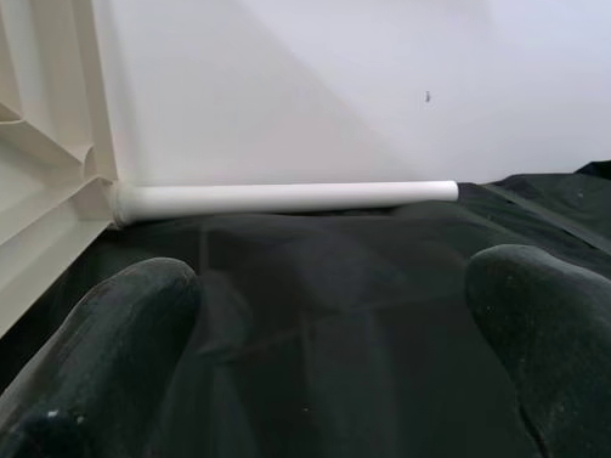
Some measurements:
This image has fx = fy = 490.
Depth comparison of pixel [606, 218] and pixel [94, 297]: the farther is pixel [606, 218].
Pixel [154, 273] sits 3 inches from the camera.
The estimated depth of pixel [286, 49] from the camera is 22 inches.
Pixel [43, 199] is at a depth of 14 inches.
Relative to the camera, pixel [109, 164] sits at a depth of 19 inches.
